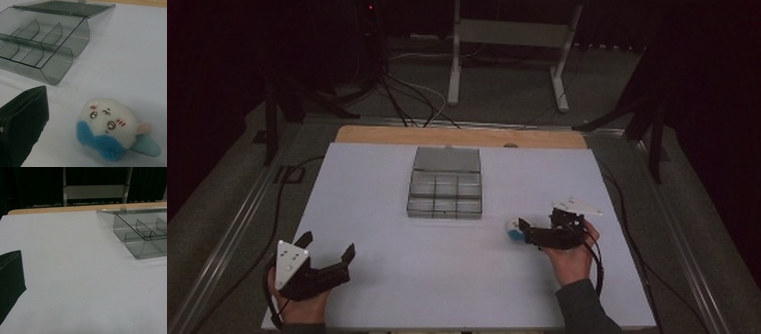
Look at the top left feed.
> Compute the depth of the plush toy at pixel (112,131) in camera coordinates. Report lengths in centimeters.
About 13.9 centimeters
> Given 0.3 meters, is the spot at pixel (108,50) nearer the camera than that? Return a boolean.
True
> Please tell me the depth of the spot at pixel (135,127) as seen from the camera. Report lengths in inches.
About 5.6 inches
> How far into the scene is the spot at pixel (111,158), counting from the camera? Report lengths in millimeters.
About 137 millimeters
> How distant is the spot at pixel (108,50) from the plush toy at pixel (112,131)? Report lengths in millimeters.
About 155 millimeters
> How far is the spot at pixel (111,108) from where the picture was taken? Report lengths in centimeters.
About 15.1 centimeters
